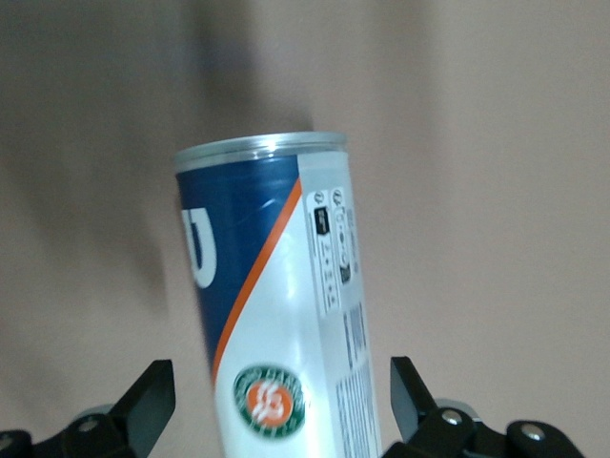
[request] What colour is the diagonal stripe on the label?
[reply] The diagonal stripe is orange.
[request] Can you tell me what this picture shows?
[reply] A slightly tilted cylindrical can with a printed label stands between two black gripper fingers, in front of a plain, softly shadowed background.
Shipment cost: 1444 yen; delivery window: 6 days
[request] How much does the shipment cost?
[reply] The shipment costs 1444 yen.
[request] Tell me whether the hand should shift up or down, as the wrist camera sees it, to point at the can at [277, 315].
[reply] up
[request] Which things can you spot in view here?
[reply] I can see a can, two black gripper fingers with screws, and a plain beige background.
